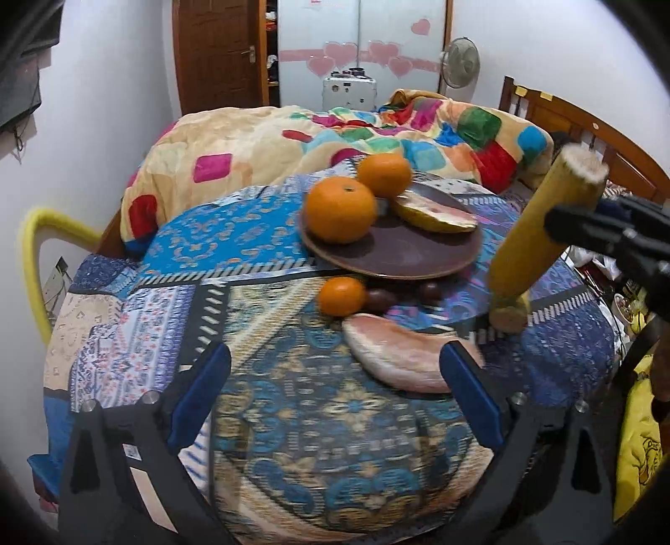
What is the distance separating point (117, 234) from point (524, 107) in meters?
2.024

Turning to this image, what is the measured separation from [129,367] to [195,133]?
63.6 cm

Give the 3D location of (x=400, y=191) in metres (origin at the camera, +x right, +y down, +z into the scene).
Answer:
(0.069, -0.085, 0.263)

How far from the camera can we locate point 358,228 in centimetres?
22.3

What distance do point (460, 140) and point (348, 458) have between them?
2.672 ft

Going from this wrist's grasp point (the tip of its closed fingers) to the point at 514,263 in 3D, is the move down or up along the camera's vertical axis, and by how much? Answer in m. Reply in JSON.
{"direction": "up", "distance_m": 0.039}

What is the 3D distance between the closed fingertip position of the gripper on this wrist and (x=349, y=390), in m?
0.047

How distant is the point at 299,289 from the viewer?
21.5 centimetres

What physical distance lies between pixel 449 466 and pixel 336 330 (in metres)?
0.124

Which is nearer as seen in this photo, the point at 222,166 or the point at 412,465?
the point at 412,465

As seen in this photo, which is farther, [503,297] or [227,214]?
[227,214]

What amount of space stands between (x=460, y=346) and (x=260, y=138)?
2.063ft

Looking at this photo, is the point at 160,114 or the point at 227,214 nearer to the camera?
the point at 227,214

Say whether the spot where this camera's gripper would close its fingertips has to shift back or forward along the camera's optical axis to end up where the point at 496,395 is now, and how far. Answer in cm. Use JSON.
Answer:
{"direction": "back", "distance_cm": 6.5}

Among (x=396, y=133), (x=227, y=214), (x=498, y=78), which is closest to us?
(x=227, y=214)

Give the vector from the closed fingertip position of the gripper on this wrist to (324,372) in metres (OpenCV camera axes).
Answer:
(-0.007, 0.032, 0.030)

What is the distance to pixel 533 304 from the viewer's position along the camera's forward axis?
19.5 cm

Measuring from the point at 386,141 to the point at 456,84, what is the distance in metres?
1.464

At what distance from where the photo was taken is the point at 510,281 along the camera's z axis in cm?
13.9

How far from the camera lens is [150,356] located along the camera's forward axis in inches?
6.22

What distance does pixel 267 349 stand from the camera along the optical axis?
0.569 ft

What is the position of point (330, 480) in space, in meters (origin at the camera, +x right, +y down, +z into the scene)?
(-0.003, 0.114, 0.106)

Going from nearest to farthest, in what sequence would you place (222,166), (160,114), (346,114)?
(222,166) → (346,114) → (160,114)

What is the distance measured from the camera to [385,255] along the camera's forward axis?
0.237 meters

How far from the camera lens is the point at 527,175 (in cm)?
61.3

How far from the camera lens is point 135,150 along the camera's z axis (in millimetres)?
1310

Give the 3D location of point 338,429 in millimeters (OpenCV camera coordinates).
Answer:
(2, 94, 131)
